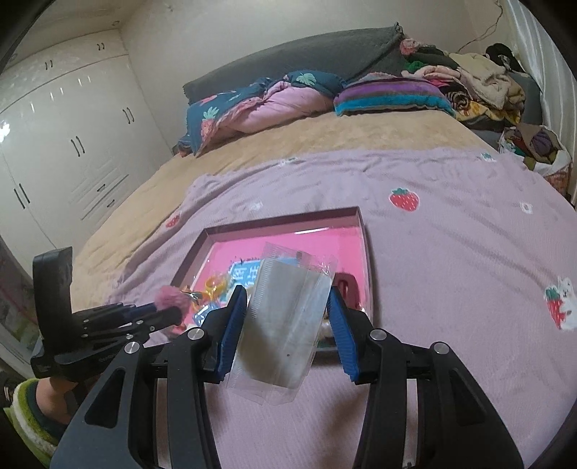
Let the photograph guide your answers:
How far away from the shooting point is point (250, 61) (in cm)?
151.7

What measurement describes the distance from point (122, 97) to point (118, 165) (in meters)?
0.887

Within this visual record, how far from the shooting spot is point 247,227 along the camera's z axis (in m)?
0.408

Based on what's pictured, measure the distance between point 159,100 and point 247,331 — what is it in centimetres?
298.7

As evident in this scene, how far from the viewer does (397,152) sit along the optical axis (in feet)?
1.676

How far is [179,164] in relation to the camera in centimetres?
127.6

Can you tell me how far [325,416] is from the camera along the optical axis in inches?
6.45

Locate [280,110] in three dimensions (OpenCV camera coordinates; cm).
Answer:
(-3.4, -70.2, 108.1)

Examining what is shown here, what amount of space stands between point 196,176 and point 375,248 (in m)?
0.857

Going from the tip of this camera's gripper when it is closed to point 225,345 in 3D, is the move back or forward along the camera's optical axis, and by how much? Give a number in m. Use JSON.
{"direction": "back", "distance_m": 0.055}

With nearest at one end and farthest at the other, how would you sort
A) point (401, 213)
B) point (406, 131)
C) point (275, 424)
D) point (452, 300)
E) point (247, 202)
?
point (275, 424)
point (452, 300)
point (401, 213)
point (247, 202)
point (406, 131)

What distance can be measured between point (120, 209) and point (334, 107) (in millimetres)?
1385

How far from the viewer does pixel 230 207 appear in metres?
0.514

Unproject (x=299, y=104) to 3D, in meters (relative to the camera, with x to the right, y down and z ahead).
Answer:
(0.069, -0.734, 1.063)

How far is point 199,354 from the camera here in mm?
67

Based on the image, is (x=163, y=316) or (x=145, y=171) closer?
(x=163, y=316)

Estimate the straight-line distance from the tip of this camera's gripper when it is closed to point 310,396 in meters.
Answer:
0.142

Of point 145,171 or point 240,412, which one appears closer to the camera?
point 240,412

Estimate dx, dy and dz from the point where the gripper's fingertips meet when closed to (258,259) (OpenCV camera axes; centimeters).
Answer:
(-4.8, 0.1, 23.8)

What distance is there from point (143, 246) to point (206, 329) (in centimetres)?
51.2

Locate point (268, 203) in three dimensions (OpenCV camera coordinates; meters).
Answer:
(-0.039, -0.074, 0.480)

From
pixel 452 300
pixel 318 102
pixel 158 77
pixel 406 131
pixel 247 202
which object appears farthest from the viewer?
pixel 158 77

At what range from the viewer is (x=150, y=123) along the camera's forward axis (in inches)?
84.00

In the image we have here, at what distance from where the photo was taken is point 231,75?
161.5cm

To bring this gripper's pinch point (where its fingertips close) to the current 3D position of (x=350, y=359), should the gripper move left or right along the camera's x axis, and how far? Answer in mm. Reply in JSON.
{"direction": "right", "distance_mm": 21}

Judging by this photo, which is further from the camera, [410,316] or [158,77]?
[158,77]

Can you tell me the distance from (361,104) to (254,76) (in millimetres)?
1239
